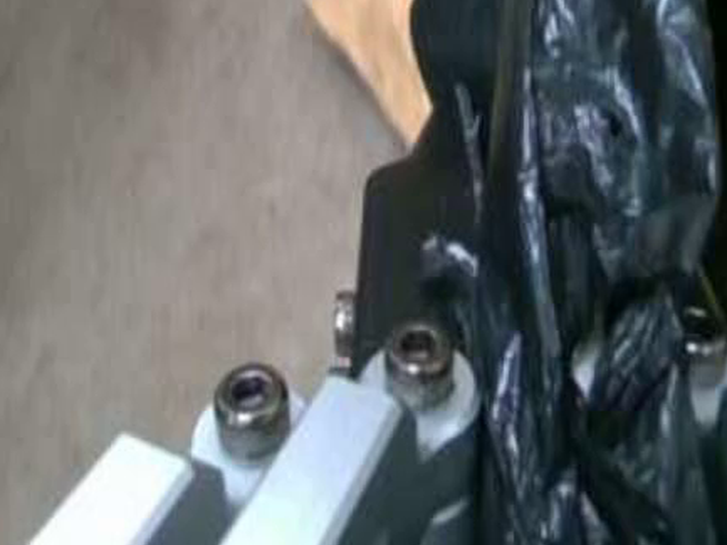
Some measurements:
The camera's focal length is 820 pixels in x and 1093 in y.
Depth of the spot at (22, 243) from the viewer? Tell me briefly. Answer: I'd say 21 inches.
In this picture, how far from the camera is the spot at (272, 52)? Tell me briefly. Answer: Estimated at 22 inches.
How far does the camera sit from the spot at (57, 49)? Tell me briefly. Answer: About 24 inches.
How far is the spot at (299, 218) from me, looking through this camera? Tell me briefly. Answer: I'd estimate 20 inches.
What's the straight distance from the spot at (180, 358) over to the spot at (57, 49)? Tell me briefly. Answer: About 9 inches.
Estimate depth: the spot at (262, 326). Tell me briefly. Answer: Approximately 19 inches.
Give me the range from the camera to the spot at (180, 358). Tell me briefly. Answer: It's about 19 inches away.
